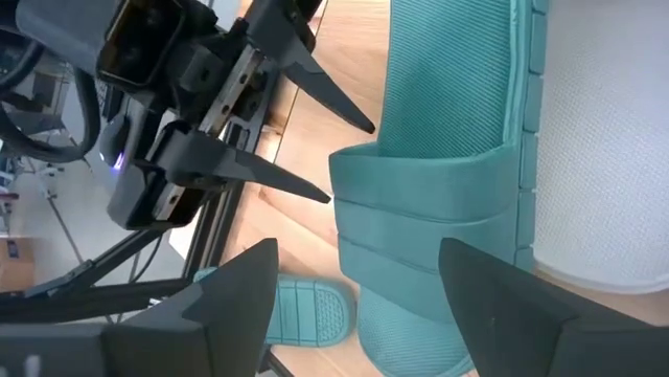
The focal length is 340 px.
Q1. Pick the nearer of the surface at 67,218 and the surface at 566,129. Answer in a sentence.
A1. The surface at 566,129 is in front.

Q2. Pick the nearer of the surface at 560,239 and the surface at 504,181. Answer in a sentence.
A2. The surface at 504,181 is in front.

Q3. Pick the nearer of the surface at 594,233 and the surface at 142,227. Answer in a sentence.
A3. The surface at 594,233 is in front.

Q4. Range to the surface at 158,59? Tell me briefly.
A4. 6.5 inches, roughly.

Q5. What's the length of the vector from the surface at 560,239 to the surface at 504,181? Tell me briefly.
A5. approx 2.0 inches

